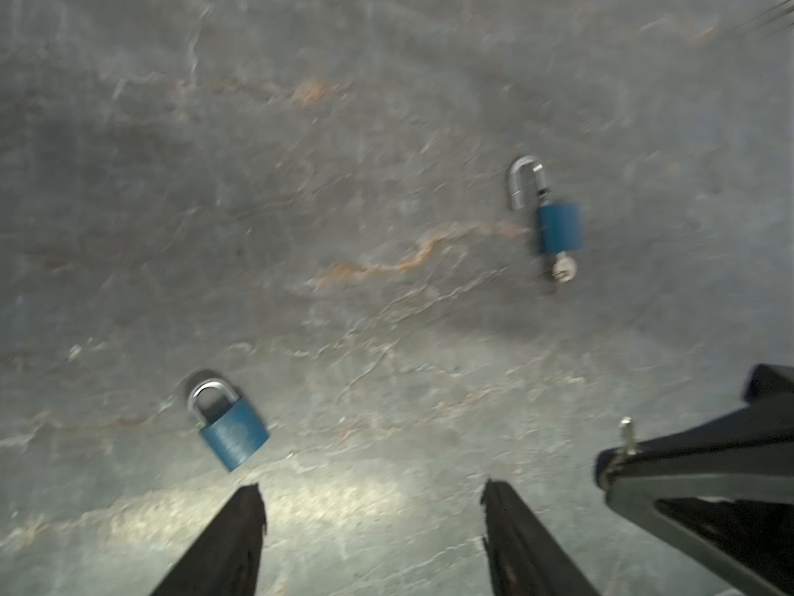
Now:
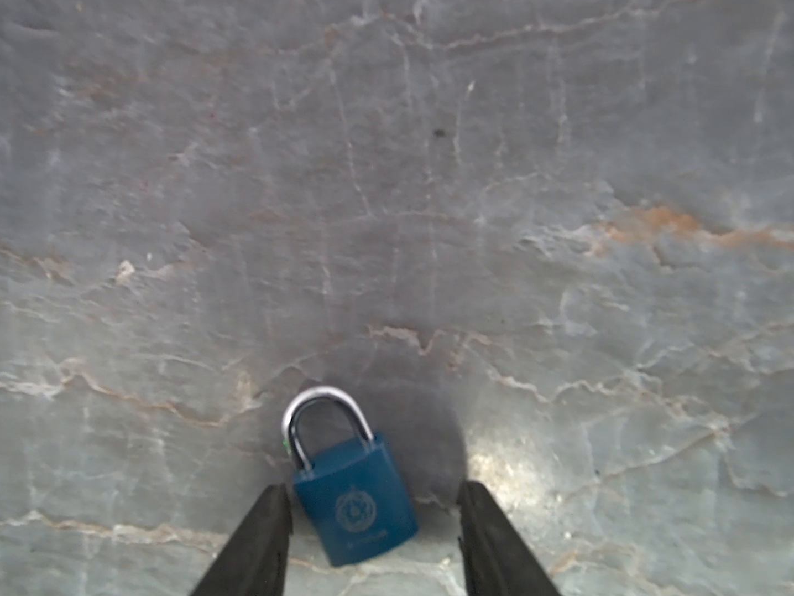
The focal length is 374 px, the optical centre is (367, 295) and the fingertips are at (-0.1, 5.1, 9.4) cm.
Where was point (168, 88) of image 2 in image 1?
[92, 252]
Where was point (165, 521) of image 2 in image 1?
[119, 496]
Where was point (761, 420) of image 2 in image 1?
[402, 341]
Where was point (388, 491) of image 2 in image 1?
[252, 420]
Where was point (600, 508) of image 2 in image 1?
[352, 401]
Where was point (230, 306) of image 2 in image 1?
[144, 355]
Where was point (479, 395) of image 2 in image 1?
[284, 364]
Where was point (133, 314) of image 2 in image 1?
[82, 375]
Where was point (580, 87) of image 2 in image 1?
[294, 225]
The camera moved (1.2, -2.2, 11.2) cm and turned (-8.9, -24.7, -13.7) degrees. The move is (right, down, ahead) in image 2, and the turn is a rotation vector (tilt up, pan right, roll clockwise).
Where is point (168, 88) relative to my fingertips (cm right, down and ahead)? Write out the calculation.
In image 1: (92, 252)
Lens distortion: small
With the camera's turn undone = (92, 252) rotated by (8.9, 24.7, 13.7) degrees = (304, 166)
Parallax in x = 304 − 168 = 136 px
Pixels from centre = 304 − 367 = -63 px
Depth = (focal length × move right − pixels from centre × move ahead) / parallax = (374 × 1.2 − (-63) × 11.2) / 136 = (448.8 − (-705.6)) / 136 = 1154.4 / 136 = 8.5 cm
Right of the camera ≈ -4.6 cm
Down from the camera ≈ -4.4 cm
Offset = (right, down, depth) − fingertips = (-4.6, -4.4, 8.5) − (-0.1, 5.1, 9.4) = (-4.5, -9.5, -0.9) cm
Is that point where the fingertips would close? no
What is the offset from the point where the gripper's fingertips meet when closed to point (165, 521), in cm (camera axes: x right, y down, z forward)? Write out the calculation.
In image 1: (119, 496)
Lens distortion: small
With the camera's turn undone = (119, 496) rotated by (8.9, 24.7, 13.7) degrees = (290, 367)
Parallax in y = 367 − 521 = -154 px
Pixels from centre = 367 − 295 = 72 px
Depth = (focal length × move down − pixels from centre × move ahead) / parallax = (374 × (-2.2) − 72 × 11.2) / (-154) = (-822.8 − 806.4) / (-154) = -1629.2 / (-154) = 10.6 cm
Right of the camera ≈ -5.8 cm
Down from the camera ≈ 6.0 cm
Offset = (right, down, depth) − fingertips = (-5.8, 6.0, 10.6) − (-0.1, 5.1, 9.4) = (-5.7, 0.9, 1.2) cm
Is that point where the fingertips would close? no
